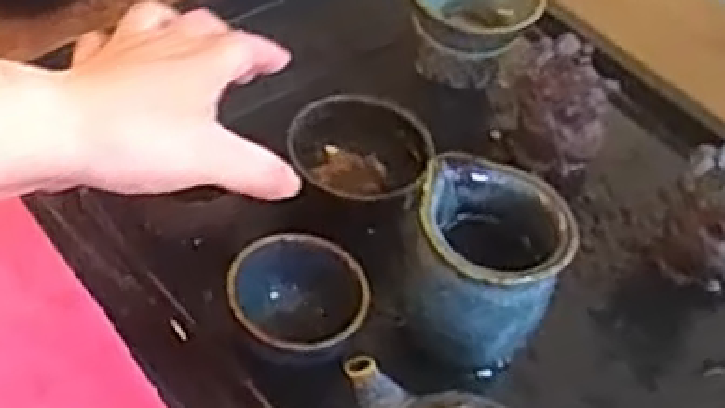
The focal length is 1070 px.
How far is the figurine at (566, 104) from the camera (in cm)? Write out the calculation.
Edges: (566, 31), (566, 176)
Real size ~ 7.8 cm
Size in pixels = 176 - 31 = 145 px
Distance = focal length * real size / size in pixels = 1070 * 7.8 / 145 = 57.6 cm
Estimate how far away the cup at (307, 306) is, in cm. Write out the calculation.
Edges: (226, 296), (371, 296)
Real size ~ 6.7 cm
Size in pixels = 371 - 226 = 145 px
Distance = focal length * real size / size in pixels = 1070 * 6.7 / 145 = 49.4 cm
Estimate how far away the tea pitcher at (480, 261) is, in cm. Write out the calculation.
Edges: (516, 168), (447, 364)
Real size ~ 9.5 cm
Size in pixels = sqrt((516 - 447)**2 + (364 - 168)**2) = 208 px
Distance = focal length * real size / size in pixels = 1070 * 9.5 / 208 = 48.9 cm
